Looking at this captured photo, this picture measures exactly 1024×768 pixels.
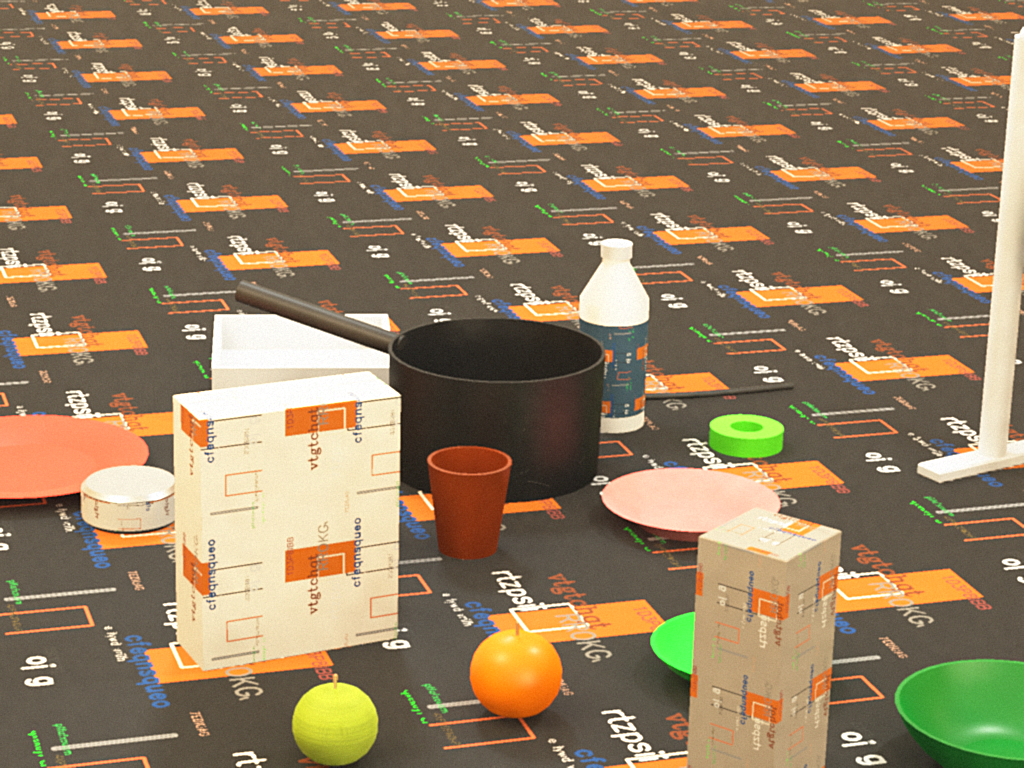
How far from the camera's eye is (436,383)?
227.6 cm

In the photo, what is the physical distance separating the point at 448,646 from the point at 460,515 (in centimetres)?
18.1

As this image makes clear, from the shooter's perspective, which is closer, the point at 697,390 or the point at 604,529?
the point at 604,529

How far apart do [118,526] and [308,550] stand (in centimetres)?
30.6

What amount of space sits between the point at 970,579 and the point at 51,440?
34.01 inches

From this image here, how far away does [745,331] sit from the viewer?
9.260ft

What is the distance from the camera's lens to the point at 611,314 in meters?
2.451

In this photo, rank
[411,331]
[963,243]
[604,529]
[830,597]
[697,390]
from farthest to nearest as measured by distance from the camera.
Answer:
1. [963,243]
2. [697,390]
3. [411,331]
4. [604,529]
5. [830,597]

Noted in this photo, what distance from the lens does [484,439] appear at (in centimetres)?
227.9

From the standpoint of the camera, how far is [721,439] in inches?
95.98

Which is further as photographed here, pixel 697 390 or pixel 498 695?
pixel 697 390

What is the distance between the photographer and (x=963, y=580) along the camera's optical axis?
2.155 m

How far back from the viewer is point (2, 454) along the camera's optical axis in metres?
2.374

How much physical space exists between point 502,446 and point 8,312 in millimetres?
777

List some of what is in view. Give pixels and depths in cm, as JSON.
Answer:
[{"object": "box", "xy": [286, 518], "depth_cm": 193.5}, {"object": "cup", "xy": [468, 499], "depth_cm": 214.5}]

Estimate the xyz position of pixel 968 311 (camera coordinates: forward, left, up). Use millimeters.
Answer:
(2920, -521, 83)

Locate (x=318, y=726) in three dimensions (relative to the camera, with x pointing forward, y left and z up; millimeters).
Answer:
(1771, 134, -237)

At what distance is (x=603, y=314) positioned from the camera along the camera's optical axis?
245.3 cm
